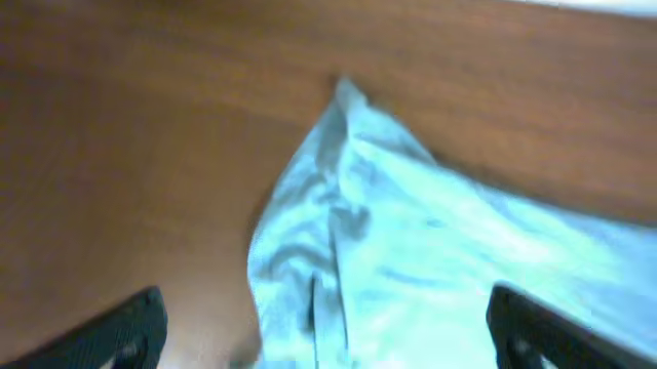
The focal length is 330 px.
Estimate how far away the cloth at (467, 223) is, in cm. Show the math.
Physical span ≈ 30.4 cm
Edge pixels: (259, 223), (623, 223)
Apparent span = 623 - 259 = 364 px
Distance = focal length × physical span / apparent span = 330 × 30.4 / 364 = 27.6 cm
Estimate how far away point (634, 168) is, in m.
0.266
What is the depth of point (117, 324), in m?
0.073
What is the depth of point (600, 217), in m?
0.268
